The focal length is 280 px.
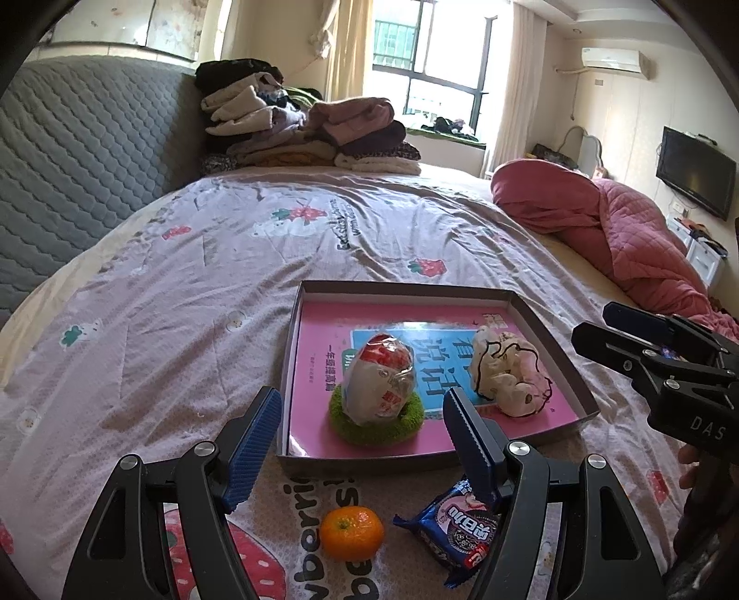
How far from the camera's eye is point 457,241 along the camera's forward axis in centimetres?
55.9

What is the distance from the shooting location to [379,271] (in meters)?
0.44

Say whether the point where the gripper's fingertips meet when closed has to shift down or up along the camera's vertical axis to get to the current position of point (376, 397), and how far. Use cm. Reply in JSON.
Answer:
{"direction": "down", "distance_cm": 2.1}

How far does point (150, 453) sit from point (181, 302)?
20.9 centimetres

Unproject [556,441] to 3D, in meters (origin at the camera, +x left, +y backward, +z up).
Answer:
(-0.189, -0.215, -0.123)

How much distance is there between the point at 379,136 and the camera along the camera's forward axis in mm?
1030

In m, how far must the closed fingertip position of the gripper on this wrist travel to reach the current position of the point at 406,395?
0.08

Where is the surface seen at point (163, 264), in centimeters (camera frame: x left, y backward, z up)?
(33.0, -37.6, 8.6)

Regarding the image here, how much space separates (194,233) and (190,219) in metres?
0.09

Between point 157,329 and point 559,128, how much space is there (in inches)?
149.39

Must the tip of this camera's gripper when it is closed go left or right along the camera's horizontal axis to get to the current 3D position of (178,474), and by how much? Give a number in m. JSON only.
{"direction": "left", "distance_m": 0.052}

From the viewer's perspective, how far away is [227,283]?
357 millimetres

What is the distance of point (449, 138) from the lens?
2.41 meters

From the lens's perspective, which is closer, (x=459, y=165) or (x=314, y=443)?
(x=314, y=443)

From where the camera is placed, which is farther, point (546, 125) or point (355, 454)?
point (546, 125)

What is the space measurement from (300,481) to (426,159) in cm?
301.2

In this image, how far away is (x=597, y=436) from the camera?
21.3 centimetres

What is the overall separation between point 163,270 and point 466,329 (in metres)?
0.46

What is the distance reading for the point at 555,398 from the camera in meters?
0.25

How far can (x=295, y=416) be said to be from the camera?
0.22 metres

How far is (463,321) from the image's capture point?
0.36 meters

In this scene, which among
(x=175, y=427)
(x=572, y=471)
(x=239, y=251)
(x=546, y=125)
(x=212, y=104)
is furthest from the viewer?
(x=546, y=125)

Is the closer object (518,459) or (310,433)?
(518,459)

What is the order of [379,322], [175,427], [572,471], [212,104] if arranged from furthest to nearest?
[212,104] → [379,322] → [175,427] → [572,471]

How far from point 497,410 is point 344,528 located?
0.593 ft

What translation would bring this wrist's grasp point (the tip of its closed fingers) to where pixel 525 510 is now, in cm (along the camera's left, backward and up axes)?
(-3.9, 8.2, -1.2)

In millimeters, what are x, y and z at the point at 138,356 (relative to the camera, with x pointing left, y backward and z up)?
(246, -236, -43)
